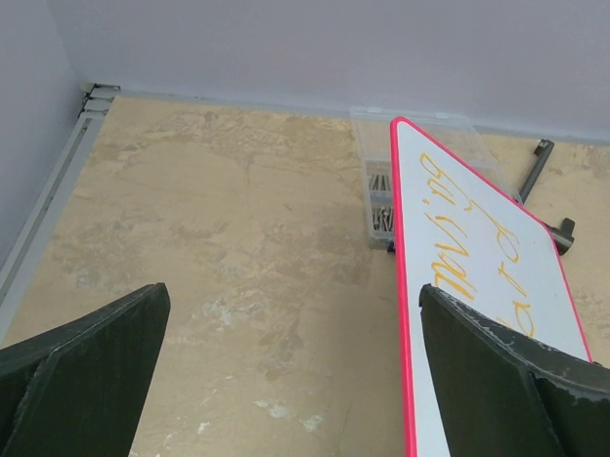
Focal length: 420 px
- Estimate depth: the board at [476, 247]. Give it in mm.
- 398 millimetres
- Lateral offset, tool tip to the board? Give it in mm.
- 162 millimetres to the right
